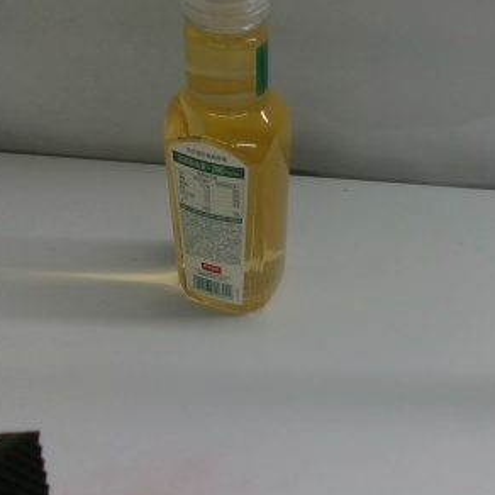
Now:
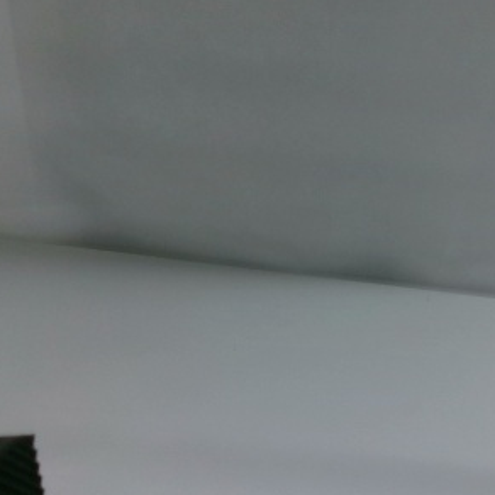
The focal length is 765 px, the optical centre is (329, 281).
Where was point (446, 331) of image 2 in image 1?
[368, 226]
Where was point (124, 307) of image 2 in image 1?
[5, 217]
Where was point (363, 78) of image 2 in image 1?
out of view
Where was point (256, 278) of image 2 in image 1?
[157, 176]
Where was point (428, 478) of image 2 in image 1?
[351, 390]
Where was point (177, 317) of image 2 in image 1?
[67, 226]
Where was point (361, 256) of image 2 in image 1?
hidden
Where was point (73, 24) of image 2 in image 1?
out of view
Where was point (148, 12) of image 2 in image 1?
out of view
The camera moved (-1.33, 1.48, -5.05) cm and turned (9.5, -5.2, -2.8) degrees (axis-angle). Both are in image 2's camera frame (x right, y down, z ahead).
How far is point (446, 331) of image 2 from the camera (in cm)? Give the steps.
Same point in image 1: (368, 226)
Lens distortion: small
With the camera's turn undone = (368, 226) rotated by (-9.5, 5.2, 2.8) degrees = (438, 357)
Disparity in y = 357 - 331 = 26 px
Pixels from centre = 357 - 281 = 76 px
Depth = (focal length * move down - pixels from centre * move ahead) / disparity = (765 * 1.48 - 76 * (-5.05)) / 26 = (1132.2 - (-383.8)) / 26 = 1516 / 26 = 58.3 cm
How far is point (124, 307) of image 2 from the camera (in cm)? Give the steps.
Same point in image 1: (5, 217)
Lens distortion: small
With the camera's turn undone = (5, 217) rotated by (-9.5, 5.2, 2.8) degrees = (85, 331)
Disparity in x = 85 - 124 = -39 px
Pixels from centre = 85 - 329 = -244 px
Depth = (focal length * move right - pixels from centre * move ahead) / disparity = (765 * (-1.33) - (-244) * (-5.05)) / (-39) = (-1017.45 - 1232.2) / (-39) = -2249.65 / (-39) = 57.7 cm
